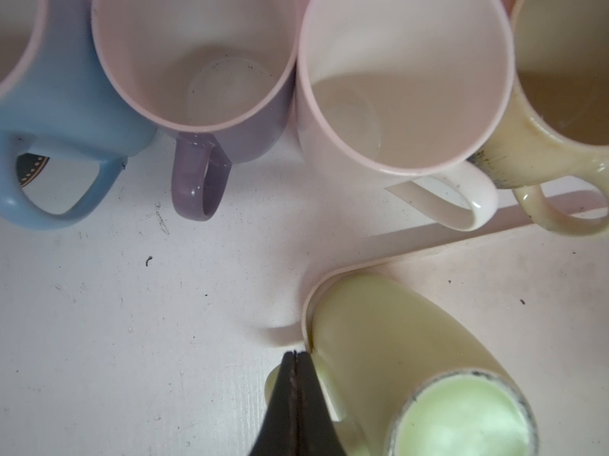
> How much distance separates the camera from point (x=372, y=426)? Report lengths in cm. Roughly is fine.
10 centimeters
> How much distance separates the camera from point (x=25, y=334)? Report lengths in cm. Roughly is fine.
18 centimeters
> How much distance separates the camera from point (x=255, y=395)? Report lengths in cm. Roughly is fine.
19 centimeters
